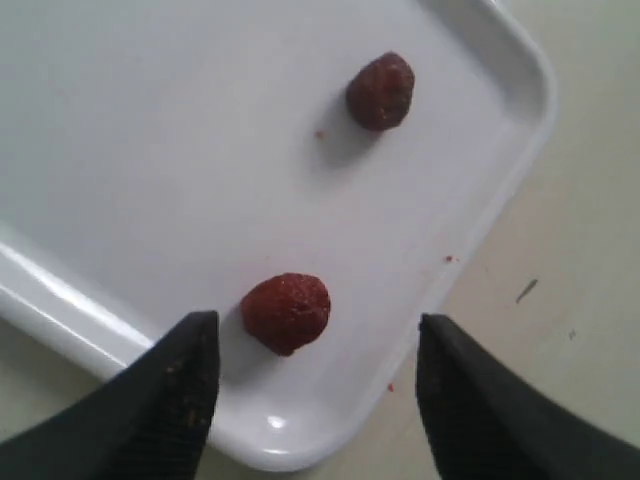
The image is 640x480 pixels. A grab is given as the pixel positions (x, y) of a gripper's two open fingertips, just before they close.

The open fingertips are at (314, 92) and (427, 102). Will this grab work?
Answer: Yes

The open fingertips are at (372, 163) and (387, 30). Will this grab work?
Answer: Yes

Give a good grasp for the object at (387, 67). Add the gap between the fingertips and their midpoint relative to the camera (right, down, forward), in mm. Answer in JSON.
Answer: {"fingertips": [[321, 93], [421, 97]], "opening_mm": 41, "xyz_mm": [20, -45, 183]}

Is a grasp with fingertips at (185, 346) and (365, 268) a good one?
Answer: Yes

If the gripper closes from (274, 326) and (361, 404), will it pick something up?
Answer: No

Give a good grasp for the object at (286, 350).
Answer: [[236, 259], [325, 346]]

